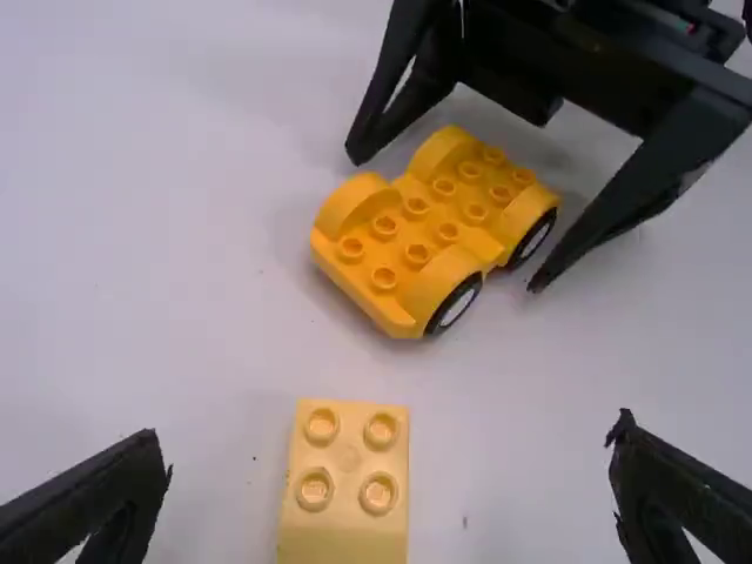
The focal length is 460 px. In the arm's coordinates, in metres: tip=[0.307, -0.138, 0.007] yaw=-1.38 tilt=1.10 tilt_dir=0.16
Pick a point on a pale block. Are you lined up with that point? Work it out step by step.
Pale block: at (346, 482)
Going straight down, the gripper lands at: (382, 485)
Error right in the picture ≈ -0.010 m
Error up in the picture ≈ 0.001 m
Picture right, in the arm's axes = (cos(yaw), sin(yaw)) = (cos(-1.38), sin(-1.38)) = (0.190, -0.982)
Picture up, in the arm's axes = (-sin(yaw), cos(yaw)) = (0.982, 0.190)
Move = error right * picture right + error up * picture up = -0.010 * (0.190, -0.982) + 0.001 * (0.982, 0.190) = (-0.001, 0.010) m
Target = tip + move = (0.307, -0.138) + (-0.001, 0.010) = (0.306, -0.128) m
Distance to move = sqrt((-0.001)^2 + 0.010^2) = 0.010 m
Lined up (within 0.02 m)? 0.010 < 0.02, so yes
